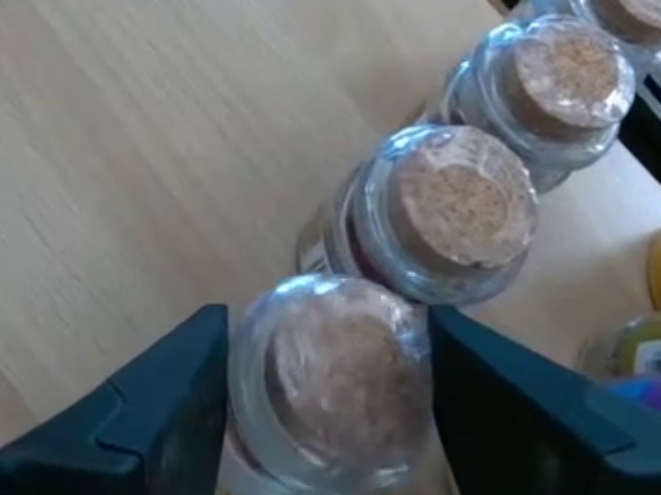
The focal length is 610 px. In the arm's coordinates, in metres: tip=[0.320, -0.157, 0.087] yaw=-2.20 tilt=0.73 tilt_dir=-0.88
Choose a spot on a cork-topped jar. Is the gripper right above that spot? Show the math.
Cork-topped jar: pixel (340, 378)
Going straight down, the gripper lands at: (332, 329)
Error right in the picture: about -0.004 m
Error up in the picture: about -0.010 m
Picture right, in the arm's axes = (cos(yaw), sin(yaw)) = (cos(-2.20), sin(-2.20)) = (-0.589, -0.808)
Picture up, in the arm's axes = (-sin(yaw), cos(yaw)) = (0.808, -0.589)
Move = error right * picture right + error up * picture up = -0.004 * (-0.589, -0.808) + (-0.010) * (0.808, -0.589) = (-0.006, 0.009) m
New position = tip + move = (0.320, -0.157) + (-0.006, 0.009) = (0.314, -0.148) m
Length of the move = sqrt((-0.006)^2 + 0.009^2) = 0.011 m
Lined up (within 0.02 m)? 0.011 < 0.02, so yes
